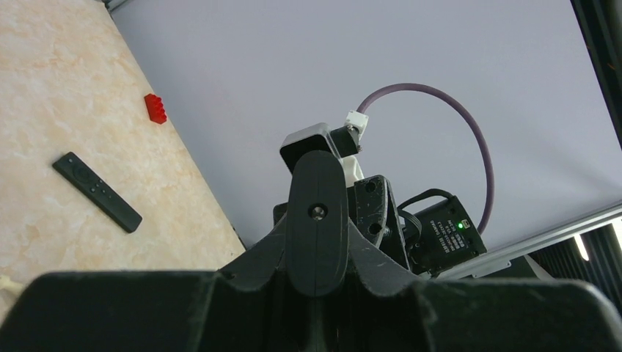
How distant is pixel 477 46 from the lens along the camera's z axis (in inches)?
28.59

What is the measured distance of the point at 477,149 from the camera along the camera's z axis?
30.86 inches

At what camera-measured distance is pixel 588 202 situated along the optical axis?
2.586 feet

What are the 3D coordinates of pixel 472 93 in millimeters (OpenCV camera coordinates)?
(374, -197, 753)

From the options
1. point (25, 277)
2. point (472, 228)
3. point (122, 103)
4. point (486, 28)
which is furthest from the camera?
point (486, 28)

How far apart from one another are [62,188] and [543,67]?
965 millimetres

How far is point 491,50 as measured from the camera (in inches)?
28.54

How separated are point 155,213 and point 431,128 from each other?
64.6 cm

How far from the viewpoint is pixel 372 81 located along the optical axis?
769 mm

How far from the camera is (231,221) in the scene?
0.902 m

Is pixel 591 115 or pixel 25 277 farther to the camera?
pixel 591 115

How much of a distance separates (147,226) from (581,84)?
976 mm

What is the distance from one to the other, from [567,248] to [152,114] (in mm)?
3684

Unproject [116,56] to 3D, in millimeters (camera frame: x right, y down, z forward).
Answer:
(-441, -265, 692)

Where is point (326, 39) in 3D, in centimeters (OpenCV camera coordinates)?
(2.3, -32.6, 75.7)

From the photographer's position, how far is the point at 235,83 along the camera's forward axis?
31.70 inches

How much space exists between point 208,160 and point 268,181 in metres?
0.172

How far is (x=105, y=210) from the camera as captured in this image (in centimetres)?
48.9

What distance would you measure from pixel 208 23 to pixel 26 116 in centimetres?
46.4

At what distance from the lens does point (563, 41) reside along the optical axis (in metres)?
0.706

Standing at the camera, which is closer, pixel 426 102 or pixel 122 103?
pixel 122 103

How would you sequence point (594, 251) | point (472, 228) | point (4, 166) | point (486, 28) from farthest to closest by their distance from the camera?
point (594, 251), point (486, 28), point (4, 166), point (472, 228)

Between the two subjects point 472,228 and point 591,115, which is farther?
point 591,115
